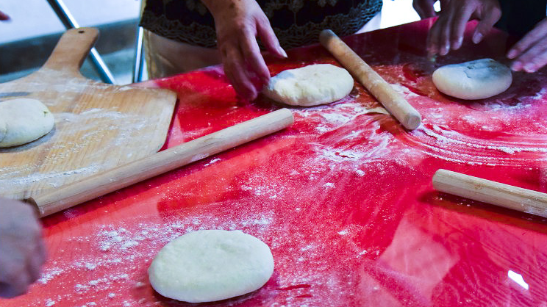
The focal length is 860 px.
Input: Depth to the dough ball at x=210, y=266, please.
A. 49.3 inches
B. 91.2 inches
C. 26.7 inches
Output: C. 26.7 inches
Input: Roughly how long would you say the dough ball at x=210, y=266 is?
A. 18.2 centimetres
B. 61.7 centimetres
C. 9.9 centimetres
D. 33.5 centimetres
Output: C. 9.9 centimetres
